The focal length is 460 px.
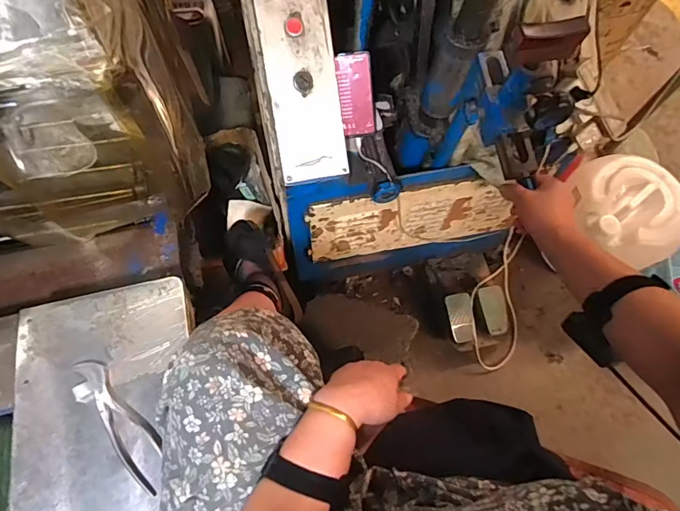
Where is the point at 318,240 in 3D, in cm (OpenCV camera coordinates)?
(-5.3, -3.6, 111.1)

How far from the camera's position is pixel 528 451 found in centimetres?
56.1

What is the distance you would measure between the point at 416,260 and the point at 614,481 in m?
0.927

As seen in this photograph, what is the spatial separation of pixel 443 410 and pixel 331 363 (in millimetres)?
468

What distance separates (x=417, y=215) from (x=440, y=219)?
0.288 ft

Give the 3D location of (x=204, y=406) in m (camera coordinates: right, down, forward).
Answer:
(-0.135, 0.150, 0.460)

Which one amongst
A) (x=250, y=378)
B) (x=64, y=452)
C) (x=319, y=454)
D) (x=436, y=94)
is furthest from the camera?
(x=436, y=94)

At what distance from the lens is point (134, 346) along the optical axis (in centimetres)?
62.3

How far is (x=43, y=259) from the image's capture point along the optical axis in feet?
2.488

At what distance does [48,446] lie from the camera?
56.3 cm

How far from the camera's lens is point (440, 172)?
0.991 metres

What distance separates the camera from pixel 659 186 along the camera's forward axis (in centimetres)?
130.3

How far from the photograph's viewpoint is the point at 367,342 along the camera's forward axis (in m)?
1.240

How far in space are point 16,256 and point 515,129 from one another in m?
0.815

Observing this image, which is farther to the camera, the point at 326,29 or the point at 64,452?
the point at 326,29

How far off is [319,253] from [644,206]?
0.918 metres

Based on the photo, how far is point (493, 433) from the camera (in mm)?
577

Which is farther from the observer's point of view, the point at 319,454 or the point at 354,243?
the point at 354,243

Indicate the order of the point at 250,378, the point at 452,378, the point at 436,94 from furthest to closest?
1. the point at 452,378
2. the point at 436,94
3. the point at 250,378

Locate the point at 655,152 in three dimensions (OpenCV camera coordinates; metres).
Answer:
(1.205, -0.392, 1.761)

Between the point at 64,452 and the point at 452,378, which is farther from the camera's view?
the point at 452,378

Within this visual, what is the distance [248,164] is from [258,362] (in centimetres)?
83.9

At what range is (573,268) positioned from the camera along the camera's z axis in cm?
55.0
